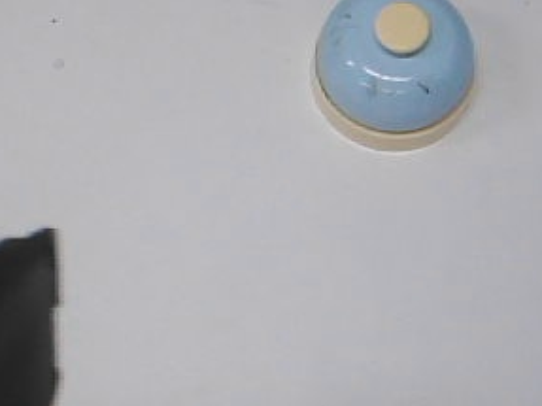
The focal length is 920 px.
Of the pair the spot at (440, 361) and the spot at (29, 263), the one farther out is the spot at (440, 361).
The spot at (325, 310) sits thirteen inches from the camera.
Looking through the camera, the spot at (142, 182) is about fourteen inches away.
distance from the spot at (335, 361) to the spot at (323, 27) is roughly five inches
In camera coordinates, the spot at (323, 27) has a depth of fourteen inches.
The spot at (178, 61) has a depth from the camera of fourteen inches.
